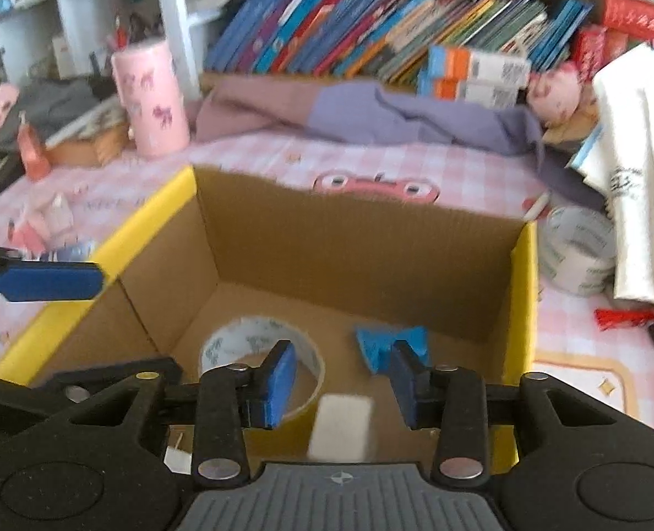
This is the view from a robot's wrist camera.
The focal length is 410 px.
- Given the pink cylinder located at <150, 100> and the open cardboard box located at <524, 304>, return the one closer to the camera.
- the open cardboard box
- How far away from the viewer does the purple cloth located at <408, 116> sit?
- 521 millimetres
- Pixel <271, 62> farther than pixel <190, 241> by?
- 350 millimetres
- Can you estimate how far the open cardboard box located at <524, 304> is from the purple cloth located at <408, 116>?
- 407 millimetres
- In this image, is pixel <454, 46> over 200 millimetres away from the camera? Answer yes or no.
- yes
